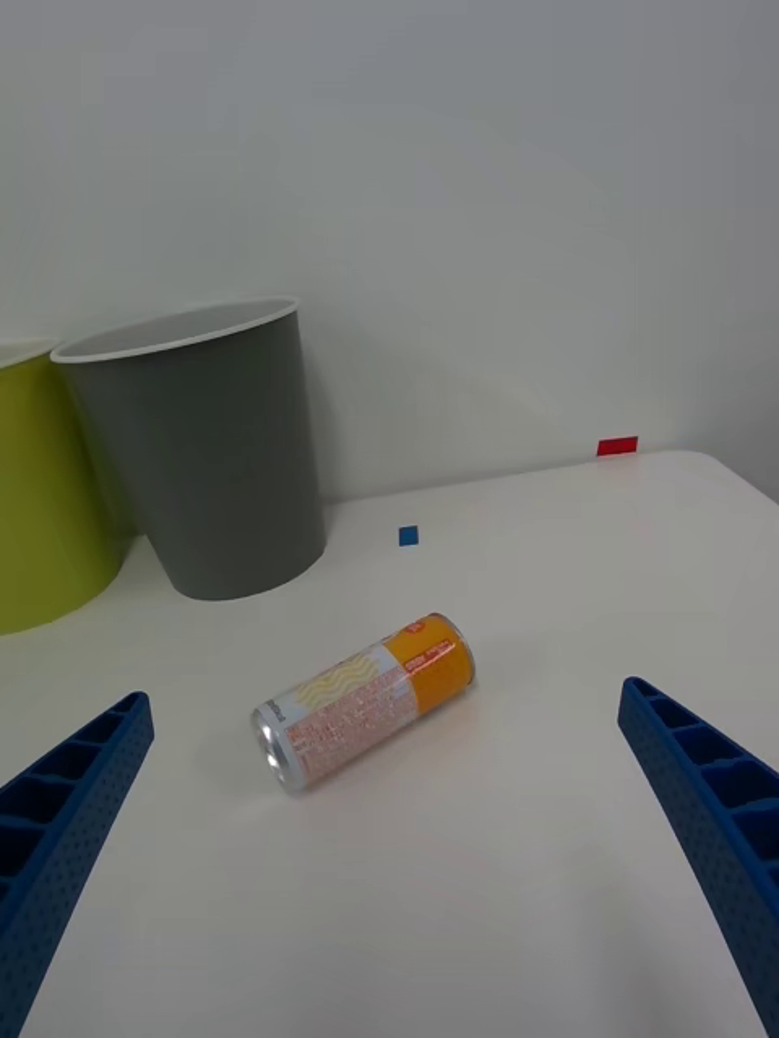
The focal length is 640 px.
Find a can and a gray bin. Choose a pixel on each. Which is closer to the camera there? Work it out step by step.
Can: at (307, 733), depth ≈ 34.9 cm
Gray bin: at (211, 438), depth ≈ 49.3 cm
Compare the depths: 34.9 < 49.3
Answer: can
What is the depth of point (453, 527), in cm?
62.1
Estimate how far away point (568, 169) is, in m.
0.576
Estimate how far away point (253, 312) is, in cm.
61.1
